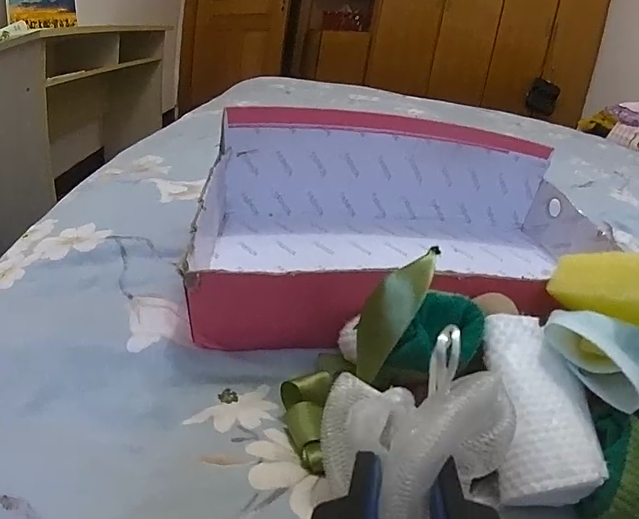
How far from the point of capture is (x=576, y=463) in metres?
0.12

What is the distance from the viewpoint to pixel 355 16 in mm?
2851

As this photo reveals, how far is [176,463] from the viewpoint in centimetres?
15.3

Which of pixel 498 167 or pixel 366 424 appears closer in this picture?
pixel 366 424

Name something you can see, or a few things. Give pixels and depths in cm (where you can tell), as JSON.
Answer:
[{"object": "green ribbon", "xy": [396, 311], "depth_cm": 15.2}, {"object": "white mesh bath pouf", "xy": [418, 431]}, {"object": "bed", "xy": [62, 439], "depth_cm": 16.0}, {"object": "open pink box", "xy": [304, 311], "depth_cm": 21.0}]

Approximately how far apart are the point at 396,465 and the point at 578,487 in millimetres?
77

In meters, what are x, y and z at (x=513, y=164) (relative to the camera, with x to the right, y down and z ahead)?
(0.162, -0.089, 0.347)

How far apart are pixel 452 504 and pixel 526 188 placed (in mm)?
343

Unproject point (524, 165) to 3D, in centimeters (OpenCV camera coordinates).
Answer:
(17.3, -9.0, 34.7)

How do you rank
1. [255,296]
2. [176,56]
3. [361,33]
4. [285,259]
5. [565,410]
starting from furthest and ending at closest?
[176,56] > [361,33] > [285,259] > [255,296] > [565,410]

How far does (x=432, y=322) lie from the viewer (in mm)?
164

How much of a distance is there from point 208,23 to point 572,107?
2.81 m

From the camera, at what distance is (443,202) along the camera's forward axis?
1.213 feet

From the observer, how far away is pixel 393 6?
99.99 inches

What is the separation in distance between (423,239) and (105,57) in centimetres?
169.5

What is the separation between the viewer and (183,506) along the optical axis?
13.0cm

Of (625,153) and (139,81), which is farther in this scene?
(139,81)

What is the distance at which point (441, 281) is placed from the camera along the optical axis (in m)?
0.20
